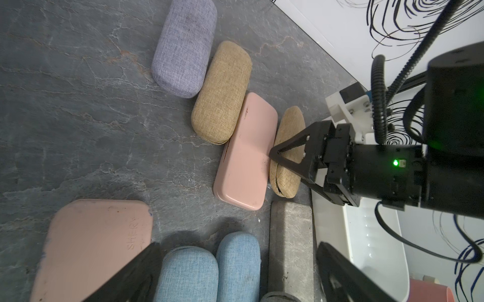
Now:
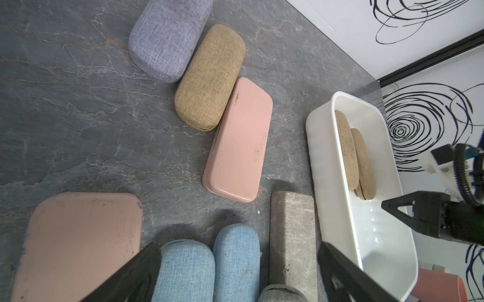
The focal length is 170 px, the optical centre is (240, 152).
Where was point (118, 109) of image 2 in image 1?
[131, 119]
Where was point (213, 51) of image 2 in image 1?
[221, 67]
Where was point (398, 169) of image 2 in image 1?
hidden
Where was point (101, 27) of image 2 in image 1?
[118, 41]
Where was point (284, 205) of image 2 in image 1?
[284, 215]
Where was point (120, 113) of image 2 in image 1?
[133, 123]
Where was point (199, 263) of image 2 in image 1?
[204, 269]
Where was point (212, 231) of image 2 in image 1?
[215, 239]
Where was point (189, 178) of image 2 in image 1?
[194, 186]
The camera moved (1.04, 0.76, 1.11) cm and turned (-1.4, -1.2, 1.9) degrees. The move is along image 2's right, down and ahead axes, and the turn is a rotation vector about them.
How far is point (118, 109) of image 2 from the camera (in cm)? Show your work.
Match in image 1: (131, 119)
Lens distortion: small
Without the rotation = (131, 119) rotated by (1.4, 1.2, -1.9) degrees = (134, 119)
Shift in x = 134 - 118 = 16 px
Pixels from centre = 134 - 240 = -106 px
Depth = (focal length * move right - pixels from centre * move ahead) / shift = (170 * 1.04 - (-106) * 1.11) / 16 = (176.8 - (-117.66)) / 16 = 294.46 / 16 = 18.4 cm
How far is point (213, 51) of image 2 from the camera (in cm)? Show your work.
Match in image 1: (221, 67)
Lens distortion: small, but non-square pixels can throw off triangulation
Estimated depth ≈ 22.5 cm
